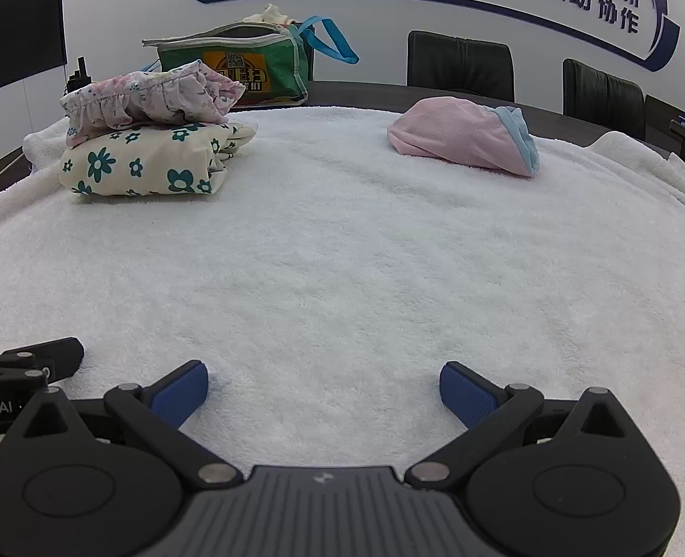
whats closer to the camera the spot at (354, 358) or the spot at (582, 254)
Use a full sentence.
Answer:
The spot at (354, 358) and the spot at (582, 254) differ in depth, and the closer of them is the spot at (354, 358).
whats closer to the camera the spot at (559, 42) or the spot at (155, 431)
Use a full sentence.
Answer:
The spot at (559, 42) and the spot at (155, 431) differ in depth, and the closer of them is the spot at (155, 431).
whats closer to the camera the spot at (548, 29) or the spot at (537, 208)
Use a full sentence.
Answer:
The spot at (548, 29) and the spot at (537, 208) differ in depth, and the closer of them is the spot at (537, 208).
how far away is the spot at (354, 358) from the spot at (582, 254)
(Unit: mm) Use a full sentence.
Answer:
The 3D distance between the spot at (582, 254) and the spot at (354, 358) comes to 205 millimetres.
distance camera the spot at (504, 215)
(Unit: mm) Use a full sentence.
Answer:
From the viewpoint of this photo, the spot at (504, 215) is 276 millimetres away.
Let me check the distance from the spot at (548, 29) to the spot at (559, 42). (Unit: mm) Use a full sentence.
Answer:
A straight line from the spot at (548, 29) to the spot at (559, 42) would be 125 millimetres long.
